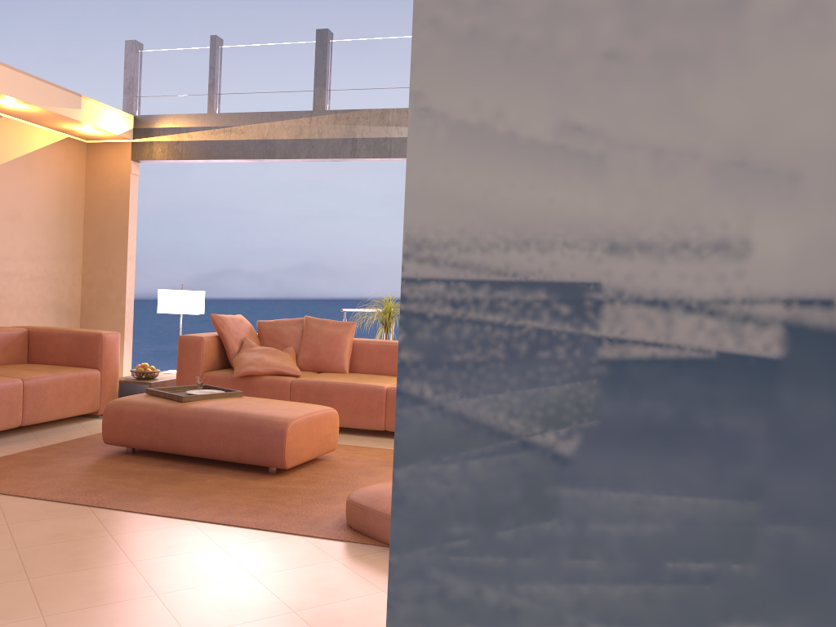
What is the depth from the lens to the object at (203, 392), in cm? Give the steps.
Edges: (186, 392), (225, 392)
Physical size parallel to the image plane ≈ 24.8 cm
Size in the image = 225 - 186 = 39 px
Focal length ≈ 720 px
Depth = focal length · physical size / size in the image = 720 · 24.8 / 39 = 457.8 cm
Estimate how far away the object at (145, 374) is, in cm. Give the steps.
Edges: (130, 373), (159, 374)
Physical size parallel to the image plane ≈ 23.5 cm
Size in the image = √((159 - 130)² + (374 - 373)²) = 29 px
Depth = focal length · physical size / size in the image = 720 · 23.5 / 29 = 583.4 cm
